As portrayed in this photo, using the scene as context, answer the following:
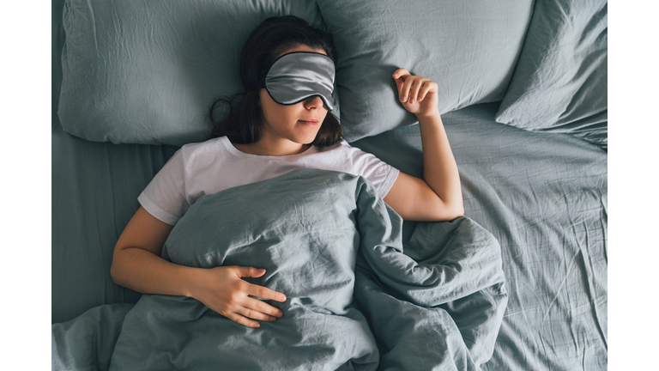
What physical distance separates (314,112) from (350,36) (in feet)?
0.81

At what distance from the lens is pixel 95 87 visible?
0.87 m

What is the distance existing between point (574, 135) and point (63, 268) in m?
1.42

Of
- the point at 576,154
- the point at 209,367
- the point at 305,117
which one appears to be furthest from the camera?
the point at 576,154

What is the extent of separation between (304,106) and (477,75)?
48 centimetres

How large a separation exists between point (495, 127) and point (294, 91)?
63 cm

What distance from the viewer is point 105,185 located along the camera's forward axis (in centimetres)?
96

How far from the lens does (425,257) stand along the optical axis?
0.94m

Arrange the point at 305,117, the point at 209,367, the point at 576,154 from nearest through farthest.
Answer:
the point at 209,367 → the point at 305,117 → the point at 576,154

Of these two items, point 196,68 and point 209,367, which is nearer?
point 209,367

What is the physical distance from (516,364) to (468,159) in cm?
54

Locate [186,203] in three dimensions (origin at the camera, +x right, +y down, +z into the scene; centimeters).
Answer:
(-35, 4, 91)

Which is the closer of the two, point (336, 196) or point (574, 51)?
point (336, 196)

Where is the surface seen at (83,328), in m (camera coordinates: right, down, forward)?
(-0.52, 0.30, 0.80)

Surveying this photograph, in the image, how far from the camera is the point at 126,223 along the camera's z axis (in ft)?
3.08

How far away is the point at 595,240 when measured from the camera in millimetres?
1036

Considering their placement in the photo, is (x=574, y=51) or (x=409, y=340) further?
(x=574, y=51)

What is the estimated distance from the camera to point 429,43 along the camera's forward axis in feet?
3.14

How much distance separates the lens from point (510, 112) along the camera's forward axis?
3.47 feet

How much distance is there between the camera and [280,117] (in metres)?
0.88

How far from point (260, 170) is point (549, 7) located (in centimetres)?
87

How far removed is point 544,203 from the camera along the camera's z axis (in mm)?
1056

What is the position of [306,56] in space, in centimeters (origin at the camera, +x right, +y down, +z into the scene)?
(-5, -29, 84)
